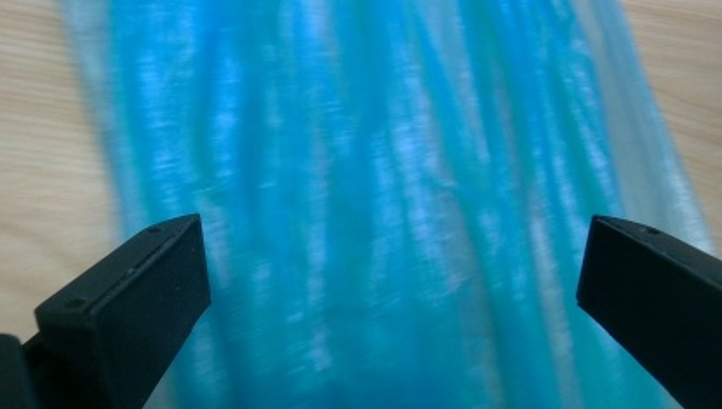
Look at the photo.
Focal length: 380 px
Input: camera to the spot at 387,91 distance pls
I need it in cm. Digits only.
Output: 14.5
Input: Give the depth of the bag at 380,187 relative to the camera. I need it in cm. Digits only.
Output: 13.1
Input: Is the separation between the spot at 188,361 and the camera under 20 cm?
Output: Yes
